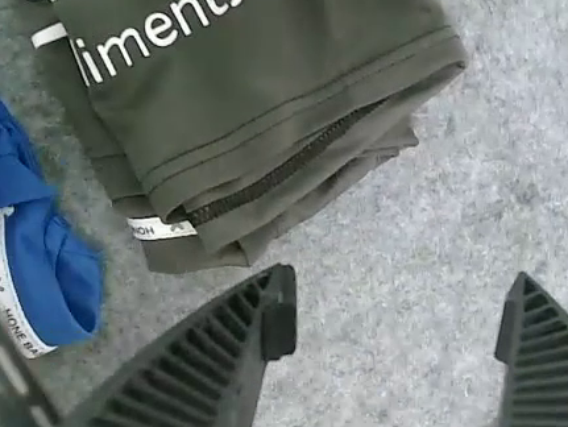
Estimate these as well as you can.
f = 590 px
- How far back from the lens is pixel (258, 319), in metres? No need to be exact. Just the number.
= 0.12
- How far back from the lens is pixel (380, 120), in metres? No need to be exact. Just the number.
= 0.26
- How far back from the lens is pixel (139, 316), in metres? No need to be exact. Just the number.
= 0.27
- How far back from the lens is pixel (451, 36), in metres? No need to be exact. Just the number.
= 0.26
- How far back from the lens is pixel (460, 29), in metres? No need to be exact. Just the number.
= 0.29
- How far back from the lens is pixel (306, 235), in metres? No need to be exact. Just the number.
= 0.28
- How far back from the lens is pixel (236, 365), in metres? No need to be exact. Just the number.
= 0.10
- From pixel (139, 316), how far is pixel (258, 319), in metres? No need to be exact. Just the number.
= 0.17
